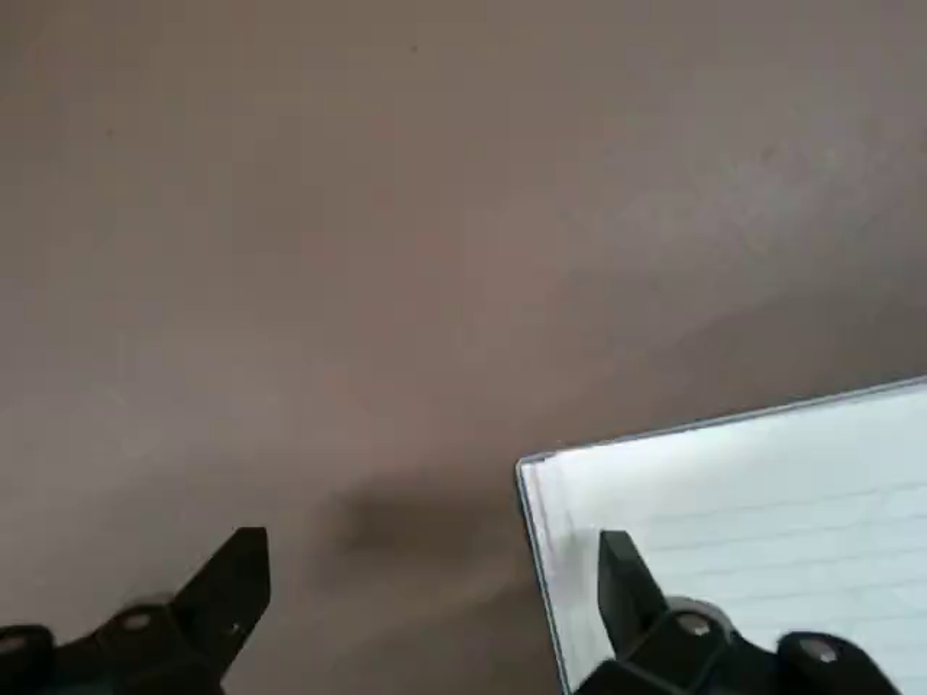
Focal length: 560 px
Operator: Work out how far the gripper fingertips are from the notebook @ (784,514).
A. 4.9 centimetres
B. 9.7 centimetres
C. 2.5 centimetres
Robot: B. 9.7 centimetres
